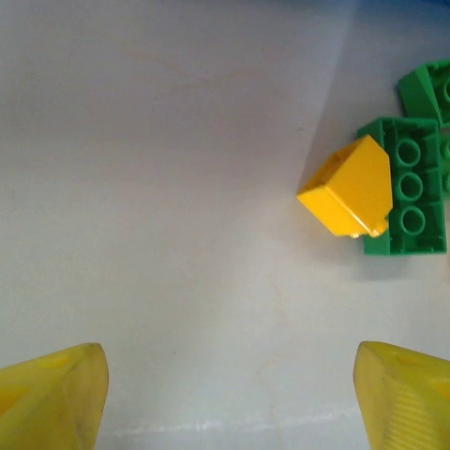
Input: From the camera, how far is the yellow wedge near (348,187)?
Output: 6 inches
Input: Give me the in-plane correction for aiming the gripper at the yellow wedge near (348,187).
Output: Right: 2 inches and up: 1 inch
